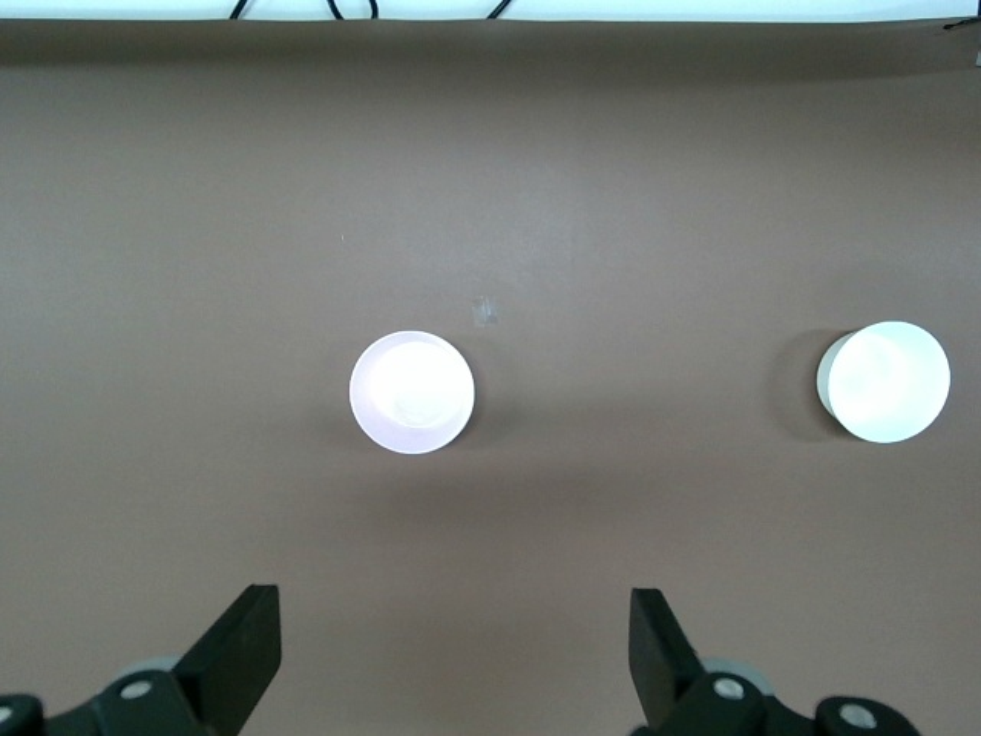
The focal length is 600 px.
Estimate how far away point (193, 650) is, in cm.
11.7
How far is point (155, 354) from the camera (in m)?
0.606
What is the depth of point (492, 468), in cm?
61.8
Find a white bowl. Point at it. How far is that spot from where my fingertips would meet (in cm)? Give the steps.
Where the fingertips would meet: pixel (457, 599), depth ≈ 16.4 cm
White bowl: pixel (410, 379), depth ≈ 60.5 cm
Ahead = object depth − fingertip depth = 60.5 − 16.4 = 44.1 cm
Right of the fingertips ≈ -7.6 cm
Down from the fingertips ≈ -5.7 cm
Distance = √(ahead² + right² + down²) = √(44.1² + (-7.6)² + (-5.7)²) = 45.1 cm
